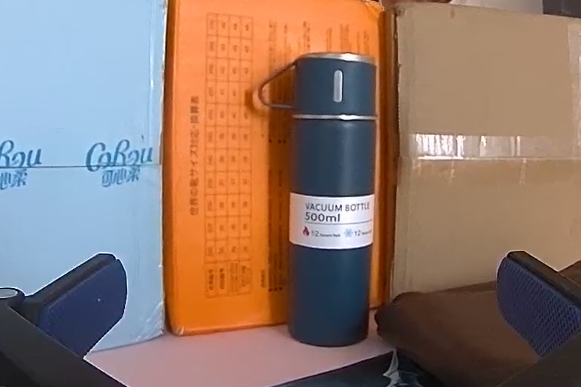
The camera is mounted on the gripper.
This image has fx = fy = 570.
[request] If the camera wanted to lean toward the dark brown leather-like garment located at (454,332), which way would it lean, right or left?
[reply] right
[request] Cropping away the half of the image with the part of the dark brown leather-like garment located at (454,332), which half would be kept, left or right?
[reply] left
